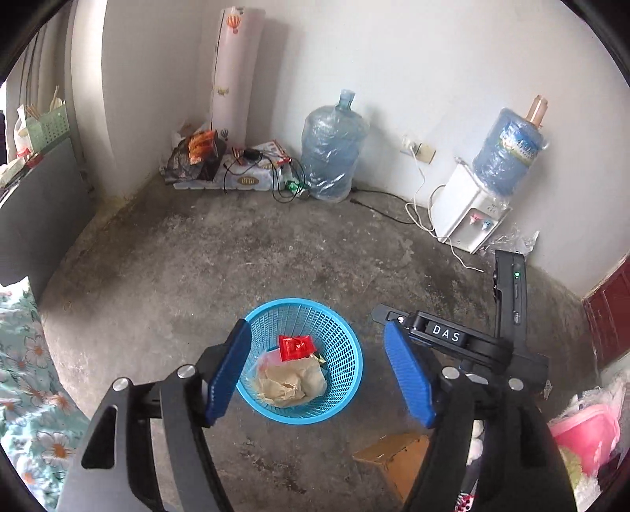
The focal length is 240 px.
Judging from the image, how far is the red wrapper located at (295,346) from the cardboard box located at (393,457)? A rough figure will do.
about 353 mm
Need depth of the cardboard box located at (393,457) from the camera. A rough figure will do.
about 365 mm
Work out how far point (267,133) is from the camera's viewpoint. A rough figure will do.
about 1089 mm
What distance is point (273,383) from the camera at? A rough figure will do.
about 441 mm
